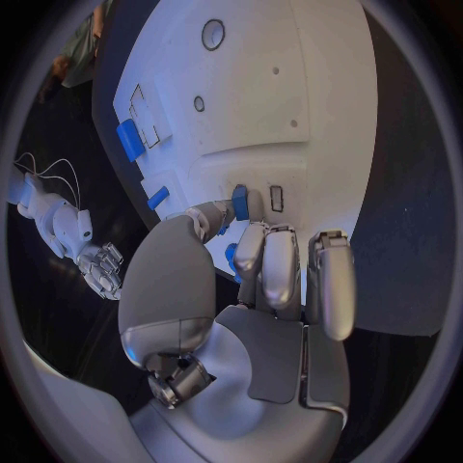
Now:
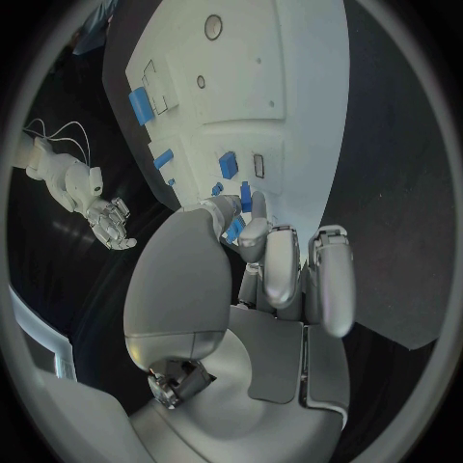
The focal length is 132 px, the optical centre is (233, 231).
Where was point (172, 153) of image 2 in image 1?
[167, 191]
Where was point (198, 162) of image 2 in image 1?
[198, 199]
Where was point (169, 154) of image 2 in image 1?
[164, 192]
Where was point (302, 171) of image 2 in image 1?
[327, 198]
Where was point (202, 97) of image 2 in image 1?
[201, 123]
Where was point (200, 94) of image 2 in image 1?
[198, 118]
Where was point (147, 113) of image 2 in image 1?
[137, 147]
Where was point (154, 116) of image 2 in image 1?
[145, 150]
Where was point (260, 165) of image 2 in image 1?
[278, 197]
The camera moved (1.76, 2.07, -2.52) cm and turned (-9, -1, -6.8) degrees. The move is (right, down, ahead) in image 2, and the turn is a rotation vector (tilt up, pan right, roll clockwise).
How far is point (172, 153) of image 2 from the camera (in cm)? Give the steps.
In image 1: (167, 191)
Lens distortion: too large to triangulate
Depth by eye ≈ 21.3 cm
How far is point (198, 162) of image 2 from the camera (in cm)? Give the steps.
In image 1: (198, 199)
Lens distortion: too large to triangulate
Depth by eye ≈ 20.8 cm
